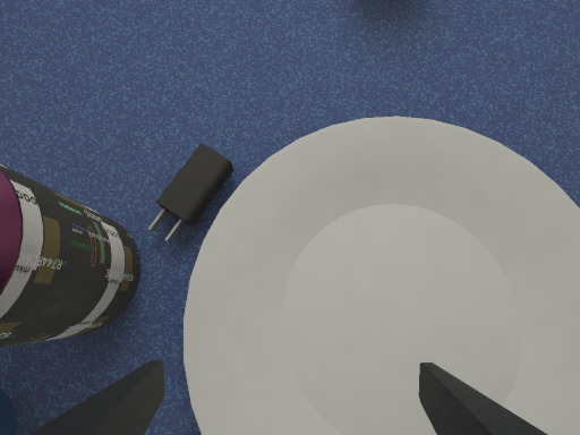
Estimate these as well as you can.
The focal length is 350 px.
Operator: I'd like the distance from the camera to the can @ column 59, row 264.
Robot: 137 millimeters
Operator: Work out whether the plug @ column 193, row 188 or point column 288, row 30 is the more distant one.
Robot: Point column 288, row 30
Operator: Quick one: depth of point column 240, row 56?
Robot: 258 millimeters
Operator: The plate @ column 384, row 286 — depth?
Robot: 216 millimeters
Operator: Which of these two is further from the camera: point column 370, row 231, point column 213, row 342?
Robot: Point column 370, row 231
